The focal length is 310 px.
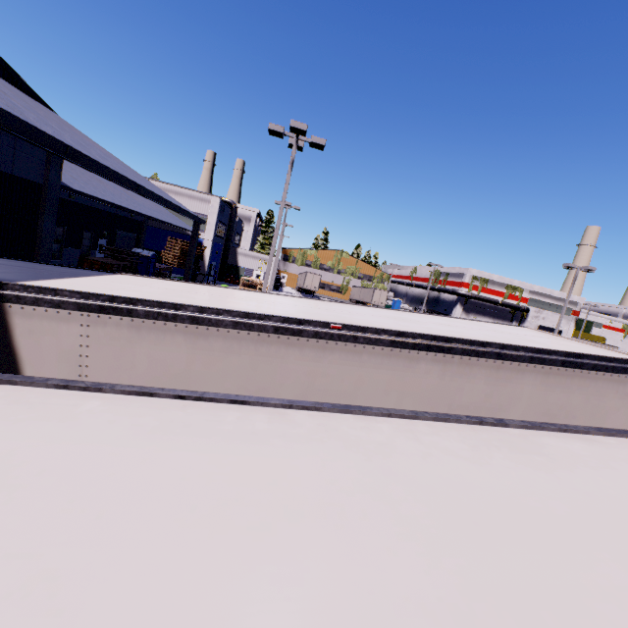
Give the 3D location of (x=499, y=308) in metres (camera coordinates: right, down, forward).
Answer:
(32.35, -0.94, 54.62)

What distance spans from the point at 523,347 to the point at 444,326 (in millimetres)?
1230

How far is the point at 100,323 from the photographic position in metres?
3.58

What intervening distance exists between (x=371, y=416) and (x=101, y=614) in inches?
46.1

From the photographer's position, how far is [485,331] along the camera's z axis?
17.7ft

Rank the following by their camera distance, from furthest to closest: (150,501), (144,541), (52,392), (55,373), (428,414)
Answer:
(55,373) > (428,414) > (52,392) > (150,501) > (144,541)

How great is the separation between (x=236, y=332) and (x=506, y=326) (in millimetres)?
5912

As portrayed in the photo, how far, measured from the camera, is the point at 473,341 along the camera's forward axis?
4152mm

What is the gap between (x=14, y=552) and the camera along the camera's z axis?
658 mm

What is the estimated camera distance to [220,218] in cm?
3925

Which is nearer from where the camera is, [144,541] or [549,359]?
[144,541]

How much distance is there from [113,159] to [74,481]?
1178cm

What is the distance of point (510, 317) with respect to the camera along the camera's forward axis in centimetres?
5512

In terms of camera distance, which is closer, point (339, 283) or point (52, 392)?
point (52, 392)

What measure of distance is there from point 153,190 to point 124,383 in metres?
7.00

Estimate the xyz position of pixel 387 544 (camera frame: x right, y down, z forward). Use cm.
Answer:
(19, 60, 81)

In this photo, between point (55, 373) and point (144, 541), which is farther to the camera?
point (55, 373)

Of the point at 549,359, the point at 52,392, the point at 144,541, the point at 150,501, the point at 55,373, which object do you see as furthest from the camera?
the point at 549,359

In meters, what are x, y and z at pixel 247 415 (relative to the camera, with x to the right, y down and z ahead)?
(-0.29, 0.44, 1.37)

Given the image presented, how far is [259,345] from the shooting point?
3.82 metres

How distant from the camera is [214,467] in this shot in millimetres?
1008

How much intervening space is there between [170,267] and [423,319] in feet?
91.4

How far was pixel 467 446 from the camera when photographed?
1374 millimetres
